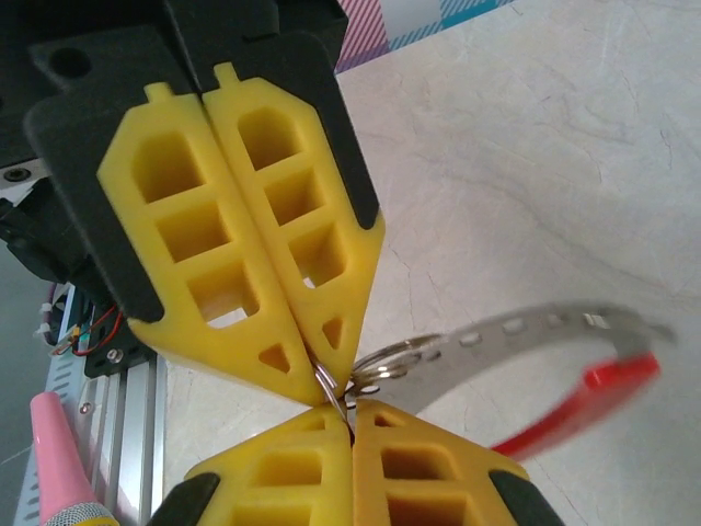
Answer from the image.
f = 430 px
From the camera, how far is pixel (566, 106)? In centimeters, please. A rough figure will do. around 44 cm
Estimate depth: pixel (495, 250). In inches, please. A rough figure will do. around 14 in
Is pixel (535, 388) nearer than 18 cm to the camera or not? no
